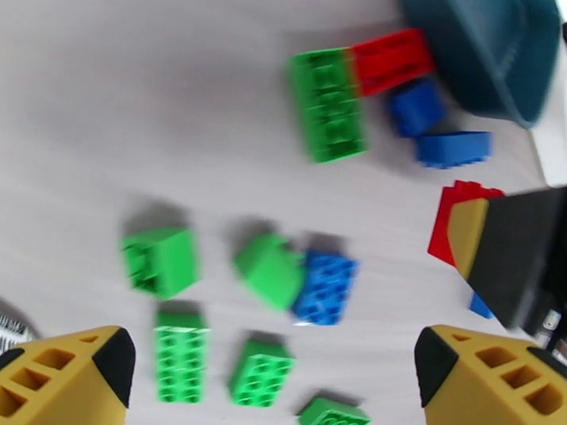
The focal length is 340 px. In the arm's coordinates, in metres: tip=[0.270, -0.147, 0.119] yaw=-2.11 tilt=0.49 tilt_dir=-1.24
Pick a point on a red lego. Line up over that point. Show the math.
Red lego: pixel (387, 61)
Where the gripper would land: (204, 257)
Error right in the image ≈ 0.111 m
Error up in the image ≈ 0.124 m
Image right, in the arm's axes = (cos(yaw), sin(yaw)) = (cos(-2.11), sin(-2.11)) = (-0.513, -0.858)
Image up, in the arm's axes = (-sin(yaw), cos(yaw)) = (0.858, -0.513)
Move = error right · image right + error up · image up = 0.111 · (-0.513, -0.858) + 0.124 · (0.858, -0.513) = (0.049, -0.159) m
New position = tip + move = (0.270, -0.147) + (0.049, -0.159) = (0.319, -0.306) m
Length of the move = √(0.049² + (-0.159)²) = 0.166 m
Lined up already (within 0.02 m)? 0.166 ≥ 0.02, so no
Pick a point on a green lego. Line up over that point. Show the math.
Green lego: pixel (266, 364)
Where the gripper would land: (204, 257)
Error right in the image ≈ 0.032 m
Error up in the image ≈ -0.072 m
Image right, in the arm's axes = (cos(yaw), sin(yaw)) = (cos(-2.11), sin(-2.11)) = (-0.513, -0.858)
Image up, in the arm's axes = (-sin(yaw), cos(yaw)) = (0.858, -0.513)
Move = error right · image right + error up · image up = 0.032 · (-0.513, -0.858) + (-0.072) · (0.858, -0.513) = (-0.078, 0.009) m
New position = tip + move = (0.270, -0.147) + (-0.078, 0.009) = (0.192, -0.138) m
Length of the move = √((-0.078)² + 0.009²) = 0.079 m
Lined up already (within 0.02 m)? 0.079 ≥ 0.02, so no
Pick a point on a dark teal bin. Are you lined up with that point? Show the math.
Dark teal bin: pixel (486, 14)
Where the gripper would land: (204, 257)
Error right in the image ≈ 0.282 m
Error up in the image ≈ 0.224 m
Image right, in the arm's axes = (cos(yaw), sin(yaw)) = (cos(-2.11), sin(-2.11)) = (-0.513, -0.858)
Image up, in the arm's axes = (-sin(yaw), cos(yaw)) = (0.858, -0.513)
Move = error right · image right + error up · image up = 0.282 · (-0.513, -0.858) + 0.224 · (0.858, -0.513) = (0.048, -0.357) m
New position = tip + move = (0.270, -0.147) + (0.048, -0.357) = (0.318, -0.504) m
Length of the move = √(0.048² + (-0.357)²) = 0.360 m
Lined up (within 0.02 m)? 0.360 ≥ 0.02, so no
